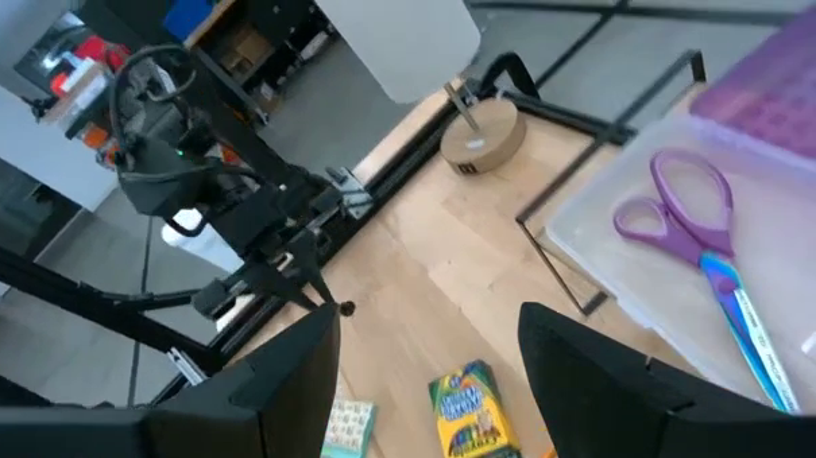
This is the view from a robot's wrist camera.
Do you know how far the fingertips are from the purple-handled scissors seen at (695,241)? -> roughly 26.9 cm
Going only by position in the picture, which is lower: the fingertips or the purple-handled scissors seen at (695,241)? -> the fingertips
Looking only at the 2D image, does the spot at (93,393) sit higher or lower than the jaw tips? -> lower
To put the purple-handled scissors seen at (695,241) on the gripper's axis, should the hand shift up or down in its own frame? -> down
